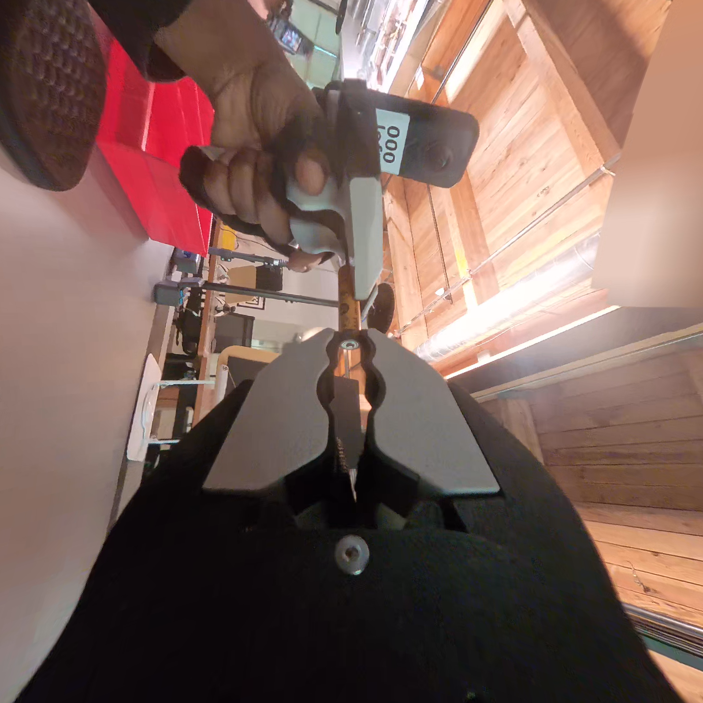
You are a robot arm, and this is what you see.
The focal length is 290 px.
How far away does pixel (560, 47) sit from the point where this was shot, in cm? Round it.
263
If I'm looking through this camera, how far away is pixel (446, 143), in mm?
203
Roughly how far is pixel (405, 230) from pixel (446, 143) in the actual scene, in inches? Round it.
198
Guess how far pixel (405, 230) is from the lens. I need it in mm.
4826
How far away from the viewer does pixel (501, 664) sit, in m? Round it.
0.04
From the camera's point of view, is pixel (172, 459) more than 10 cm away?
Nope
